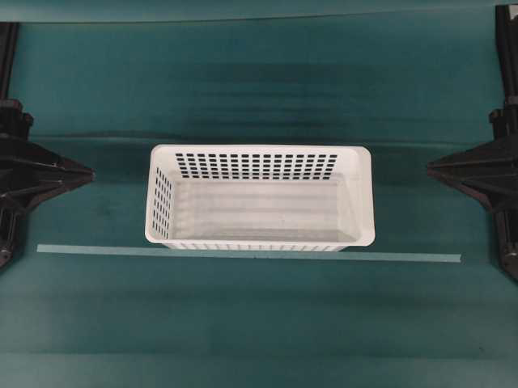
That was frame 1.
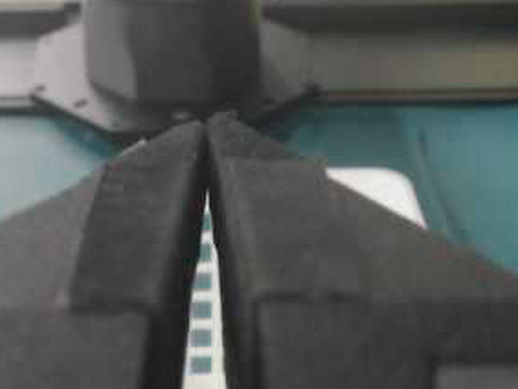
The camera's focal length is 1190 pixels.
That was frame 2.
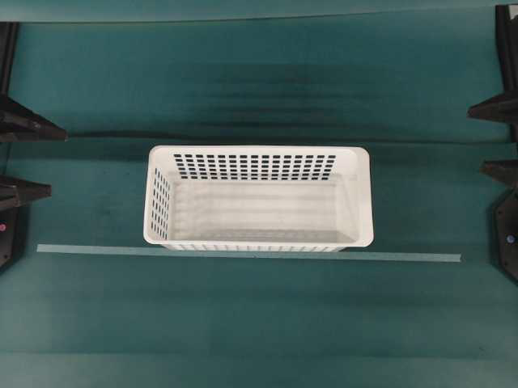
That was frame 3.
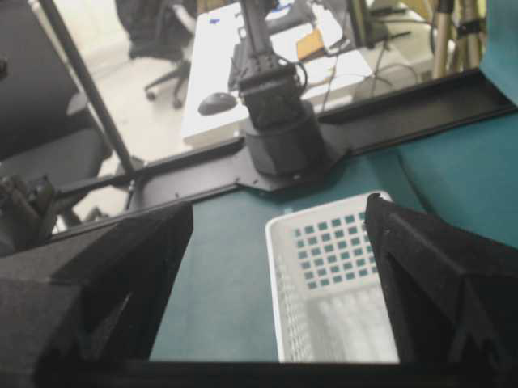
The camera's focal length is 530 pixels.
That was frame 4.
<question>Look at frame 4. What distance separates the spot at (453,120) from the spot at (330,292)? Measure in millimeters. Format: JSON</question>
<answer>{"value_mm": 399}</answer>
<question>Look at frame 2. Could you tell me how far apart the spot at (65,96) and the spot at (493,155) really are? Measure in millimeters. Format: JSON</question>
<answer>{"value_mm": 281}</answer>
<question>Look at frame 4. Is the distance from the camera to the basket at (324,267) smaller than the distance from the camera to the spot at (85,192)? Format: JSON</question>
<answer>{"value": true}</answer>
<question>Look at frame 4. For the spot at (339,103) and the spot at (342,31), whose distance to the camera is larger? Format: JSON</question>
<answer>{"value": "spot at (342,31)"}</answer>
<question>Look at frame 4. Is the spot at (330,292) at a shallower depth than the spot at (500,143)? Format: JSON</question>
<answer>{"value": true}</answer>
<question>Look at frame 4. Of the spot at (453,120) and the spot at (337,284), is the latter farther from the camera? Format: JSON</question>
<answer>{"value": false}</answer>
